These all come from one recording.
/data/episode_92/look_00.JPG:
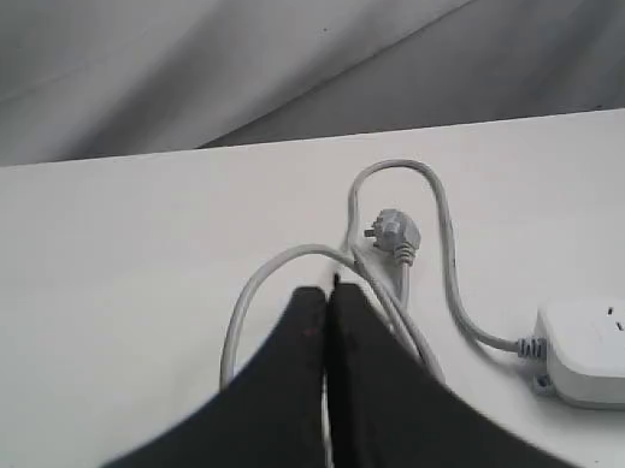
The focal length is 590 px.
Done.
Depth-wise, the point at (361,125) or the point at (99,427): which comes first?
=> The point at (99,427).
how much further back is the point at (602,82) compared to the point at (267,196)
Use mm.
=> 524 mm.
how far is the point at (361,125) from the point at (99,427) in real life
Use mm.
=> 808 mm.
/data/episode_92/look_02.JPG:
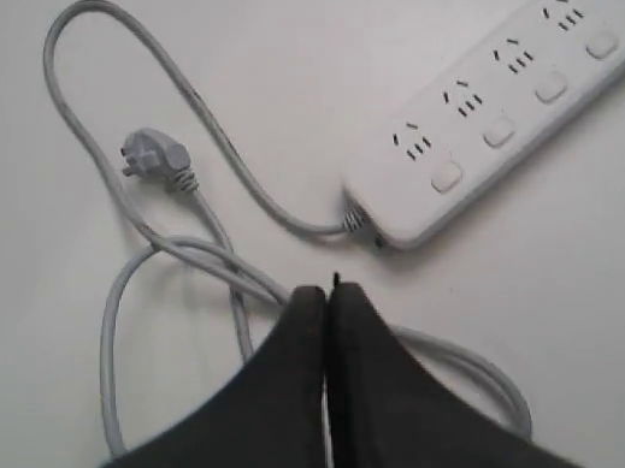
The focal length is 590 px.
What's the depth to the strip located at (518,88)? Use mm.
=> 360 mm.
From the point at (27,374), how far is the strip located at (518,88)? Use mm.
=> 371 mm.
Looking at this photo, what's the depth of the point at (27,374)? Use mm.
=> 412 mm.
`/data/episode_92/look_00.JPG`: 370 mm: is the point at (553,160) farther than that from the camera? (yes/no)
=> Yes.
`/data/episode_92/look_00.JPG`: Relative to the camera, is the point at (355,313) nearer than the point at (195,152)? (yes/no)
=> Yes.
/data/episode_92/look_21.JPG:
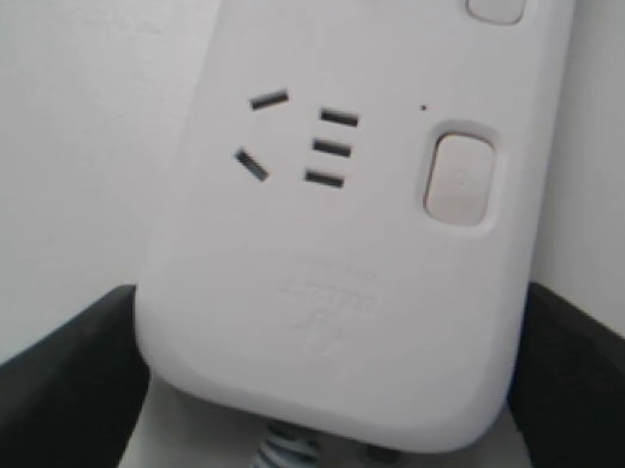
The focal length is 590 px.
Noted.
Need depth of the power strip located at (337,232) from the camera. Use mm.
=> 108 mm.
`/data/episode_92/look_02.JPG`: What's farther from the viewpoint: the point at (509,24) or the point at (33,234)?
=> The point at (33,234).
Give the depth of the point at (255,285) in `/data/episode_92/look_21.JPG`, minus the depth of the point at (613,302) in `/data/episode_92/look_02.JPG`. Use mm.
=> -243 mm.
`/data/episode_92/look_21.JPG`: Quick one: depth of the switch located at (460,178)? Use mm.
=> 111 mm.
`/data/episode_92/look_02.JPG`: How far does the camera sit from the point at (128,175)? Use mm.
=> 424 mm.
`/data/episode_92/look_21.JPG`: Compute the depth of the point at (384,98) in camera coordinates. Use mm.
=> 113 mm.
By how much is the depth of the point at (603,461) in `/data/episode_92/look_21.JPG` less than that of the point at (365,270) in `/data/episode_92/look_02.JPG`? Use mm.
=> 293 mm.
